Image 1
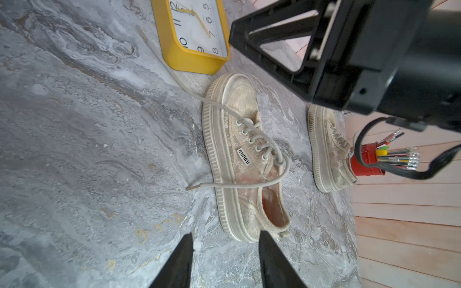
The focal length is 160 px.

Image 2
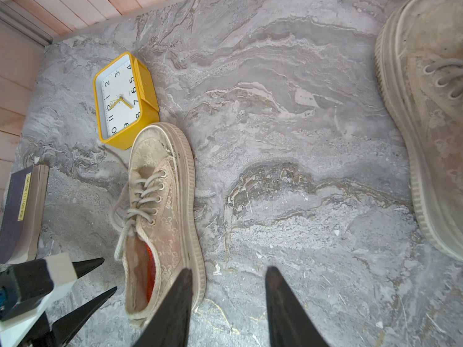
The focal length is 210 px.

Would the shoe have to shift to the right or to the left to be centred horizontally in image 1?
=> left
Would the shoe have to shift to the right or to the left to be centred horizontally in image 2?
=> left
